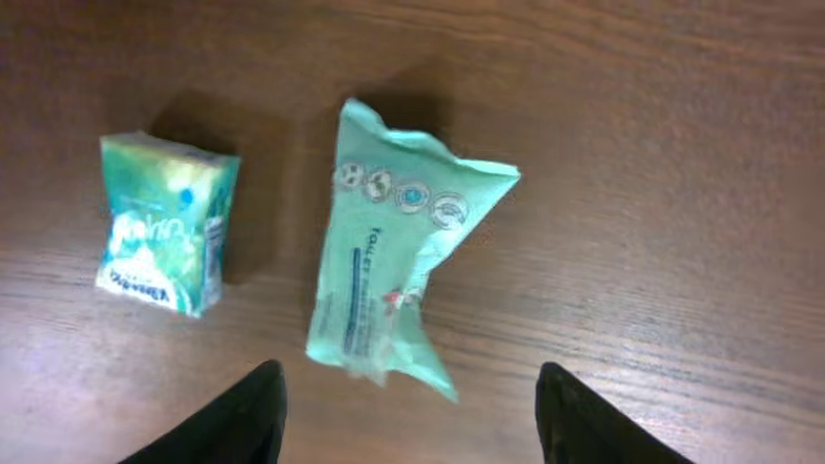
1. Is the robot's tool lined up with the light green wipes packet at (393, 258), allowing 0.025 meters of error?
Yes
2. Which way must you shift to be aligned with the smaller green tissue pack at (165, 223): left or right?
Left
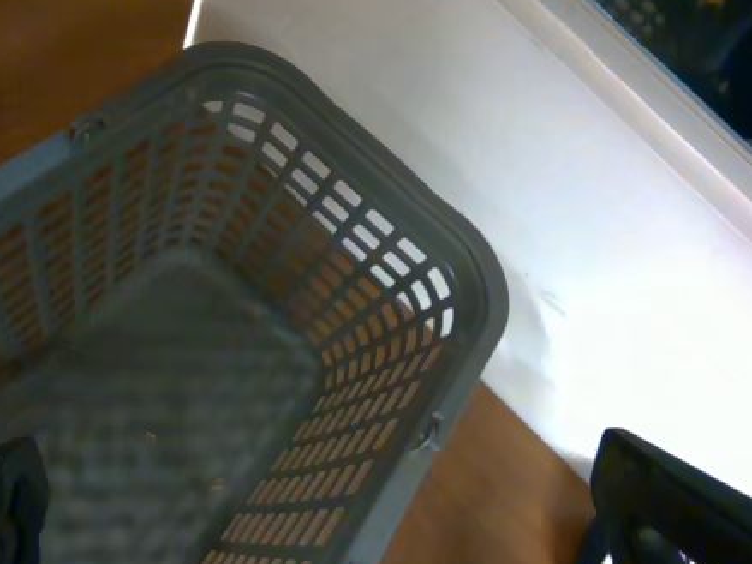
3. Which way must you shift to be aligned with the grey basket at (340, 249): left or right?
Right
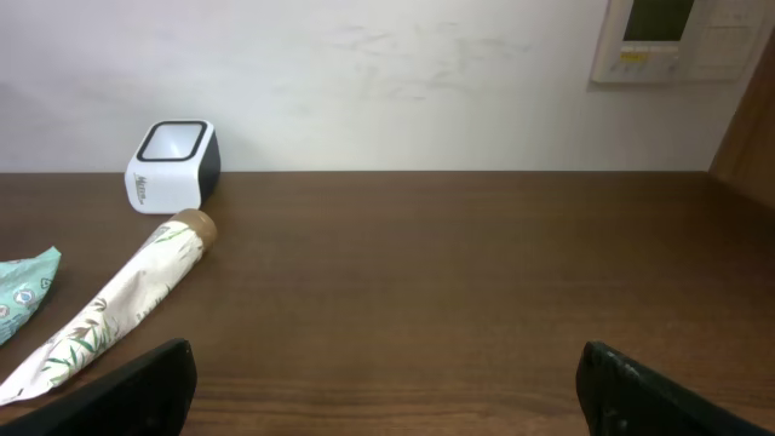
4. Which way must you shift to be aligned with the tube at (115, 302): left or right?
Left
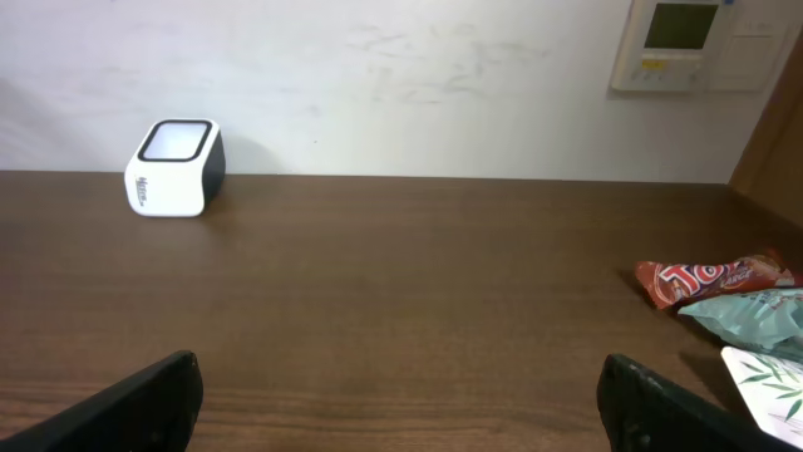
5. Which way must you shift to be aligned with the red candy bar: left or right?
Right
